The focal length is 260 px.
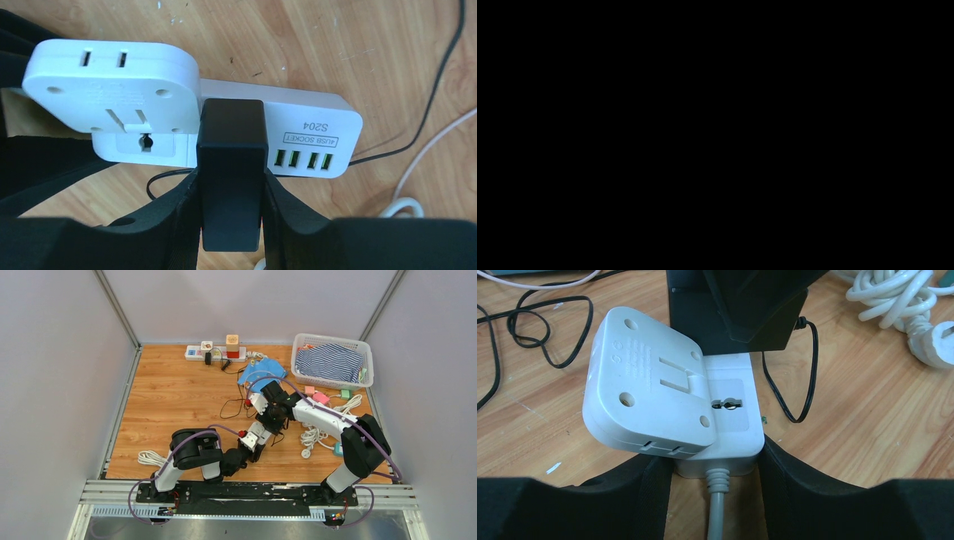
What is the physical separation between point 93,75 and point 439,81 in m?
0.207

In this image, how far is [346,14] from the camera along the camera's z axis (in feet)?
0.511

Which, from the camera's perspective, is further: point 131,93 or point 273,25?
point 273,25

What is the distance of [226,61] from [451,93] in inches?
6.30

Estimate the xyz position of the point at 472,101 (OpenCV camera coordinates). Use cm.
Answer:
(16.8, -2.4, 18.4)

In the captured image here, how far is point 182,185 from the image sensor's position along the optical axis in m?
0.112

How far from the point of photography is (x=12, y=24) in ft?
0.459

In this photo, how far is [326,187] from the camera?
21.6 centimetres

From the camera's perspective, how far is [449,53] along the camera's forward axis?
0.167 meters

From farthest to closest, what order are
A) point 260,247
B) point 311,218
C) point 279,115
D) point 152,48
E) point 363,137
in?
1. point 260,247
2. point 363,137
3. point 279,115
4. point 152,48
5. point 311,218

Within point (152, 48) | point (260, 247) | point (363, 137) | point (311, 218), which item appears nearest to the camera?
point (311, 218)

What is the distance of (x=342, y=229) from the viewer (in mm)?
35

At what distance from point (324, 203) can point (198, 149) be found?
0.155 meters

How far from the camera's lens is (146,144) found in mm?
159

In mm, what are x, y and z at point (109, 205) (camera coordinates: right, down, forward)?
(-105, 57, 216)

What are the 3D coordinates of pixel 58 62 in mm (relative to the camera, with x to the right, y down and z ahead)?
(-65, -26, 96)

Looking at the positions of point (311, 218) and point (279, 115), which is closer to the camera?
point (311, 218)

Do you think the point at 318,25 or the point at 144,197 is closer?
the point at 318,25

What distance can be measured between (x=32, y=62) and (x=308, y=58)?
5.53 inches

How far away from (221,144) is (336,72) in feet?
0.344

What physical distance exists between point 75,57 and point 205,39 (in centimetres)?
8.0

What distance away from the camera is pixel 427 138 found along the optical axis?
0.649 feet

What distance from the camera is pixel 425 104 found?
0.604 ft
